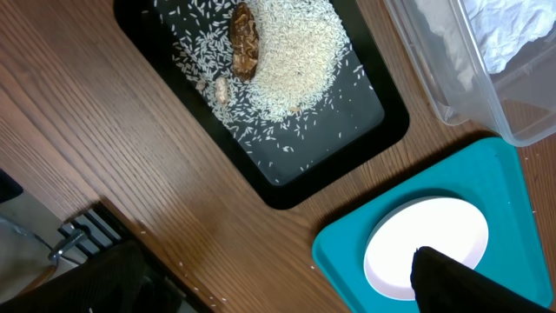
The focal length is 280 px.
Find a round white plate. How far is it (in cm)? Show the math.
Position in the image: (439, 223)
Edge pixels: (365, 274), (481, 213)
Size in the image = √((481 - 365)² + (274 - 213)²) = 131 px
Actual size ≈ 18.5 cm
Depth = focal length × actual size / size in the image = 280 × 18.5 / 131 = 39.5 cm
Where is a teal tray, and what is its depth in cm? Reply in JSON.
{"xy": [478, 176], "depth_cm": 38.7}
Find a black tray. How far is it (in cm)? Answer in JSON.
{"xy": [331, 155], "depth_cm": 34.9}
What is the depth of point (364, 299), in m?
0.46
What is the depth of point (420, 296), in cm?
9.0
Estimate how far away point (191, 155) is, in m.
0.33
